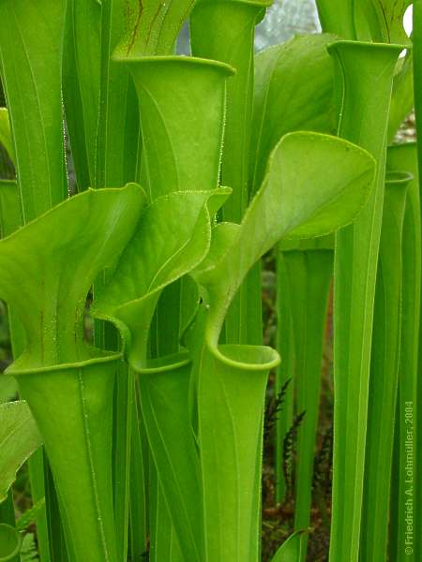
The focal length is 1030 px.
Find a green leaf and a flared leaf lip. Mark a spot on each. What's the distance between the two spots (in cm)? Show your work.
Green leaf: at (307, 362), depth: about 90.3 cm
Flared leaf lip: at (176, 60), depth: about 53.8 cm
Difference across the image: about 21.3 cm
Depth difference = 90.3 - 53.8 = 36.5 cm
Distance = sqrt(difference across the image^2 + depth difference^2) = sqrt(21.3^2 + 36.5^2) = 42.3 cm
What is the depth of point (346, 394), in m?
0.660
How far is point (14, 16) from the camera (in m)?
0.584
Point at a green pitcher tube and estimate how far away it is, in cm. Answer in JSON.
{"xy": [180, 120], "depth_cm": 55.8}
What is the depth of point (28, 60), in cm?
59.6
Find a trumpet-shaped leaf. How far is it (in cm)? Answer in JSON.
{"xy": [134, 317], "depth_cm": 53.5}
